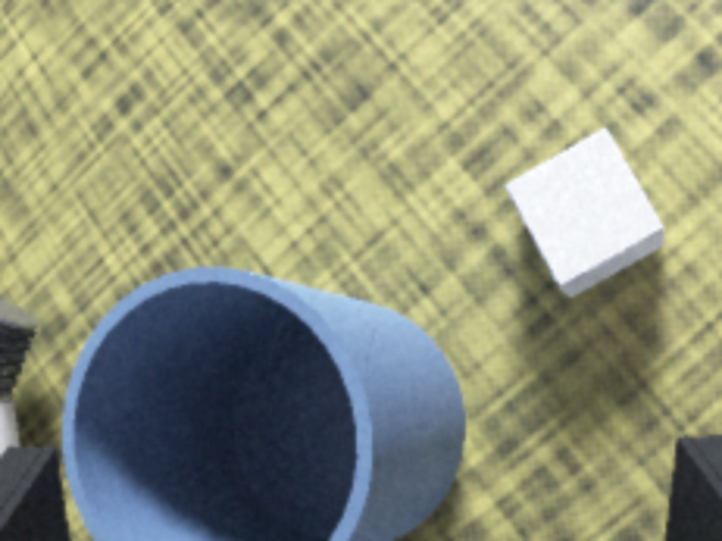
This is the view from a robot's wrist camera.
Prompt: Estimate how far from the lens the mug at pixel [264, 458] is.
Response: about 0.26 m

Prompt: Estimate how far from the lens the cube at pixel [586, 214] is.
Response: about 0.22 m

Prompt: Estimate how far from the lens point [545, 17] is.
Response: about 0.25 m

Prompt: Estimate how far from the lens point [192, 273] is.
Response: about 0.19 m

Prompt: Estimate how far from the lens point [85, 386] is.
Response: about 0.19 m

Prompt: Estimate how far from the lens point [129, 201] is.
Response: about 0.29 m

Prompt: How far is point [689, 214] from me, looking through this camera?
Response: about 0.24 m

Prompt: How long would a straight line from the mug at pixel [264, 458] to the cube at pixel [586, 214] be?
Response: about 0.11 m

